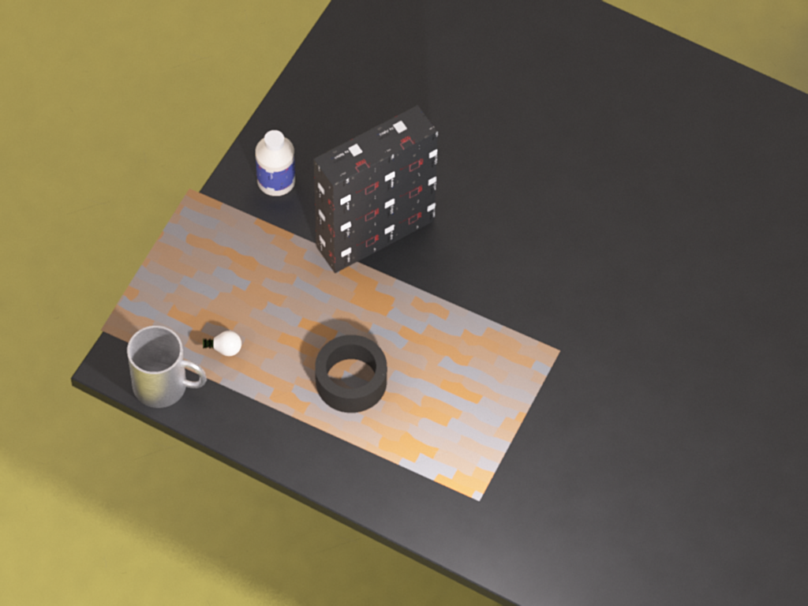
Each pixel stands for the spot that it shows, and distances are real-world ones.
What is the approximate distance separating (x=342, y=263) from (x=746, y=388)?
0.650 m

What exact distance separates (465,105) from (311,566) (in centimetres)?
92.6

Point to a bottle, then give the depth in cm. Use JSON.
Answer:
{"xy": [275, 164], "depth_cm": 474.3}

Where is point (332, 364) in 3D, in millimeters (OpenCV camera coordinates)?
(-109, 94, 4664)

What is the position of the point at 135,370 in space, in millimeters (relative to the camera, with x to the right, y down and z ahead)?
(-400, 100, 4553)

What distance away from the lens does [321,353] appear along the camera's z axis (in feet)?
15.176

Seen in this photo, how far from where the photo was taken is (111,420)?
547.2 cm

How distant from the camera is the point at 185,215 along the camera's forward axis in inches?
188.90

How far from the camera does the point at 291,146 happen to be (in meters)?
4.759

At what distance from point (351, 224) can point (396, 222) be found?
10.3 centimetres

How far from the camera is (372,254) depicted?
4.768 meters

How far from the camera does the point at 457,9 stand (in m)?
4.997

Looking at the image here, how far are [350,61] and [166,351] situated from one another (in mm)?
618

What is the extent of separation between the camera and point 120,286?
18.393 ft

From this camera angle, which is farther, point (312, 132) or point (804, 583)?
point (312, 132)

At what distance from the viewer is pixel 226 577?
17.469 ft

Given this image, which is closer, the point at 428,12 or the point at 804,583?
the point at 804,583
